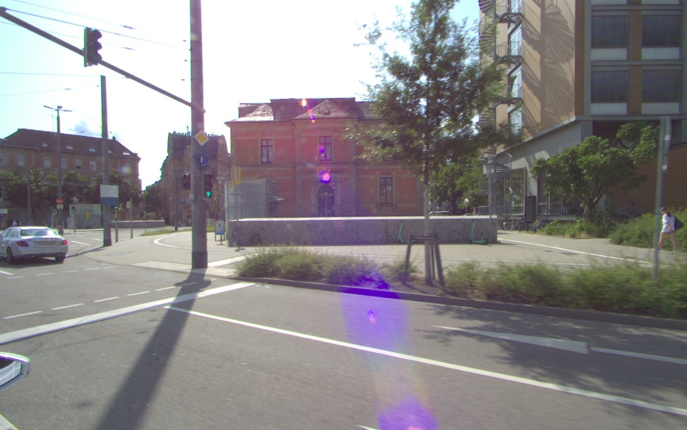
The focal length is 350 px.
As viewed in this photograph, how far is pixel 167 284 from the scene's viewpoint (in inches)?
354

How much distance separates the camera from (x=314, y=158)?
118 ft

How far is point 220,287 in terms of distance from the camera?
8563mm

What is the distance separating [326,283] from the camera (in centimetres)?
838

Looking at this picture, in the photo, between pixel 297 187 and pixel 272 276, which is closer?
pixel 272 276

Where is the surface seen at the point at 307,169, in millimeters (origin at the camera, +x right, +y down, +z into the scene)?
(-3613, -4400, 35982)

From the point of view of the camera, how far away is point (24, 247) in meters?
13.6

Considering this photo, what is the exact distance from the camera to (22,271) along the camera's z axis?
11.6 m

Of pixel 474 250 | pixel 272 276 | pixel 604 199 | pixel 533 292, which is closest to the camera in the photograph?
pixel 533 292

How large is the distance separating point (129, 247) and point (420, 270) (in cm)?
1742

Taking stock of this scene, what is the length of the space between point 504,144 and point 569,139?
23.1m

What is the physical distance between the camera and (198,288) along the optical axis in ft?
27.5

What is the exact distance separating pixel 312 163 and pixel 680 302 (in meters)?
32.3

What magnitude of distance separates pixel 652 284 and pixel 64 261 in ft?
61.5

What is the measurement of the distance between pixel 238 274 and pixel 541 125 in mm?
8361

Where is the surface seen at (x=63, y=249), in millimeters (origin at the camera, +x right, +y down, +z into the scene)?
(-11421, 1377, 14404)

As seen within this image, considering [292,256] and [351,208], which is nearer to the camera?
[292,256]

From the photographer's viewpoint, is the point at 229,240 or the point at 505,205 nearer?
the point at 229,240

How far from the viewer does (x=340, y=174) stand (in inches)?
1408

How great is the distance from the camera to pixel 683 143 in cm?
2410

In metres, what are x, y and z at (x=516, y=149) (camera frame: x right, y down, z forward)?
(3.30, -1.19, 6.75)

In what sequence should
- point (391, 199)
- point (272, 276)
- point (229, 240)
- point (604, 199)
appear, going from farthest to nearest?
point (391, 199) > point (604, 199) > point (229, 240) > point (272, 276)

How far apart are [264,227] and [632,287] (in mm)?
16591
